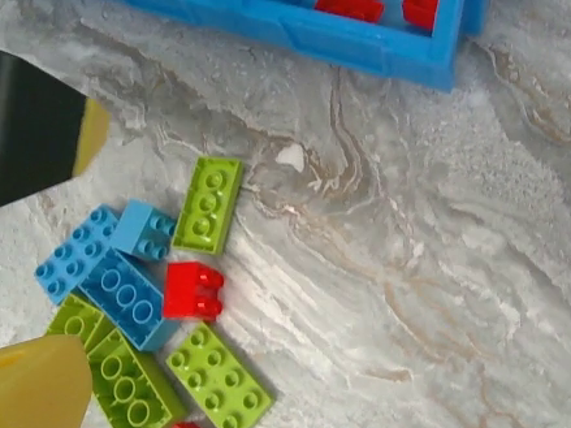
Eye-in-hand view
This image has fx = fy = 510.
### Quick one: the lime green brick seen at x=230, y=396 wider than 1cm? (Y/N)
Y.

### Which lateral direction should the blue brick seen at x=72, y=262 be displaced in so that it is horizontally centred in the frame, the camera remaining stationary?
Right.

### Which way, left or right, should the lime green brick seen at x=230, y=396 be dragged across the image to reach the blue brick seen at x=72, y=262?
Left.

### For moving the lime green brick seen at x=230, y=396 to the blue brick seen at x=72, y=262, state the direction in the image: up or down.
Up.

